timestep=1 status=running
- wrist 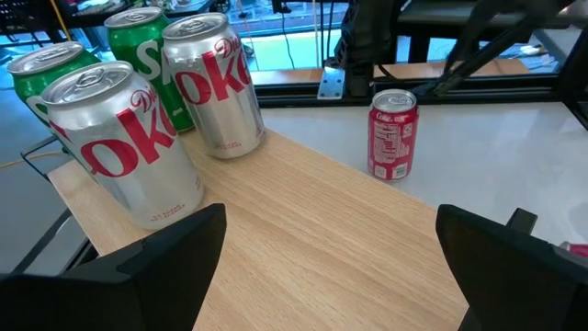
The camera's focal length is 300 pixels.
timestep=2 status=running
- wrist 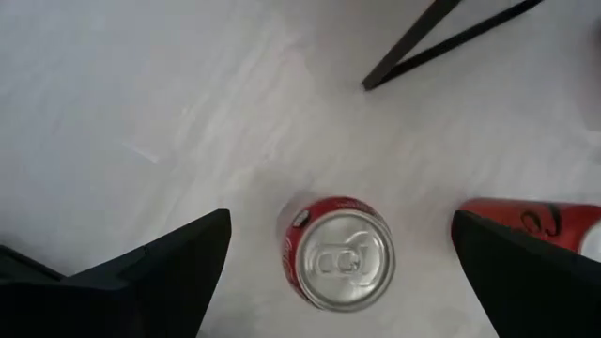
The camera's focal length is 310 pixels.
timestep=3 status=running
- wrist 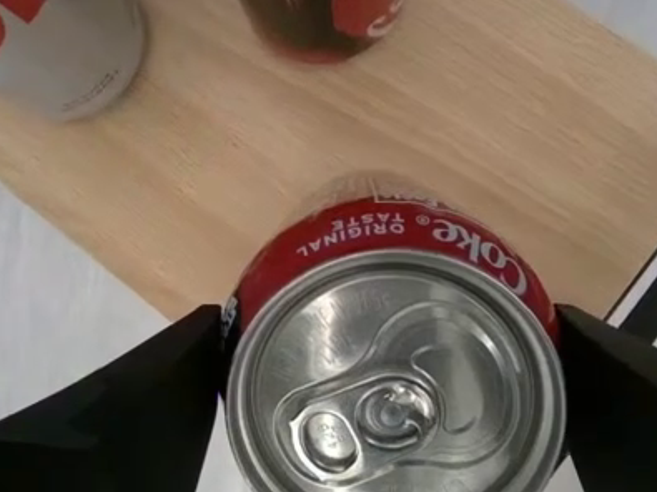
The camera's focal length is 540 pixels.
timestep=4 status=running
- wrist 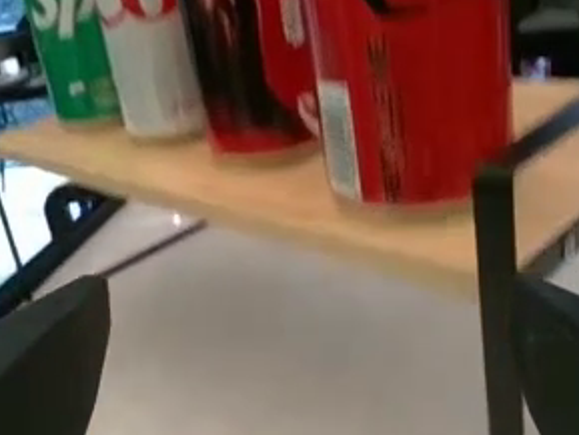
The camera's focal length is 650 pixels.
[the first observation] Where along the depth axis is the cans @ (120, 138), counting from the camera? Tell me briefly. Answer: 18.4 centimeters, roughly.
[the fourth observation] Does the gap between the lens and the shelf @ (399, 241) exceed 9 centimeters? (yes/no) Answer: Yes.
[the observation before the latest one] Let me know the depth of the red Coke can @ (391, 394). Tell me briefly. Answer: Depth: 8.6 centimeters.
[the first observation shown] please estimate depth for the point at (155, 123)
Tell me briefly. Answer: 19.9 centimeters.
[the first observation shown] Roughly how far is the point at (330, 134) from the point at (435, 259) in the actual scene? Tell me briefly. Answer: Approximately 36.9 centimeters.
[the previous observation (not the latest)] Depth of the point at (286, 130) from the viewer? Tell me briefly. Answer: Approximately 21.2 centimeters.
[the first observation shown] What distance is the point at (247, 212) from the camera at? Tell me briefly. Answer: It's roughly 25.3 centimeters from the lens.
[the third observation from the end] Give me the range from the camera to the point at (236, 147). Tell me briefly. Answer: 27.3 centimeters, roughly.
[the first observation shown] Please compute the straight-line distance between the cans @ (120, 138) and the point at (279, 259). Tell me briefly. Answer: Straight line: 13.3 centimeters.
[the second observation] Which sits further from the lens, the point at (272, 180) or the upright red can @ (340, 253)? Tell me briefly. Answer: The point at (272, 180).
